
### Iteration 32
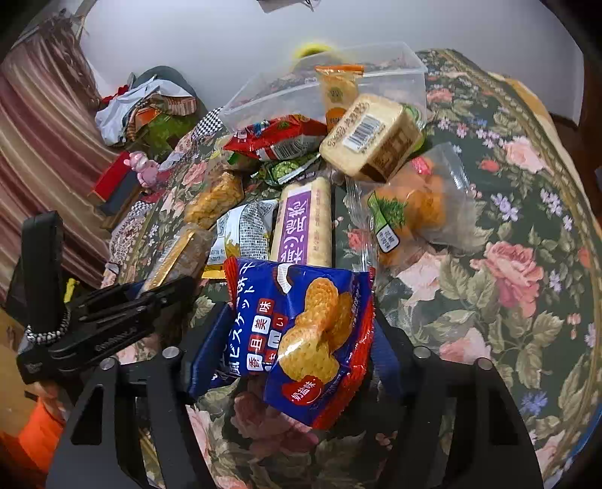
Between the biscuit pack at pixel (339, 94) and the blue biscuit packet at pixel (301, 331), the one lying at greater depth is the biscuit pack.
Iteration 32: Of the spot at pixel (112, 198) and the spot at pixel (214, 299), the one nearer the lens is the spot at pixel (214, 299).

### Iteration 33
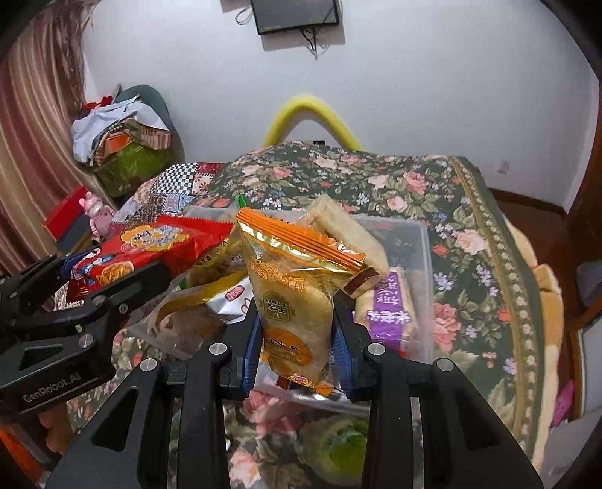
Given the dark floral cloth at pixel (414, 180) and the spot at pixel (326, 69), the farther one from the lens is the spot at pixel (326, 69).
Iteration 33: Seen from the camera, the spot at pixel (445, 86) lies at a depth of 0.778 m.
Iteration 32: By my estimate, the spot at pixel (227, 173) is 0.260 m from the camera.
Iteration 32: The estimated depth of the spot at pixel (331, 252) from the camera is 0.167 m.
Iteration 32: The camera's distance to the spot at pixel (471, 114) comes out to 0.181 m.
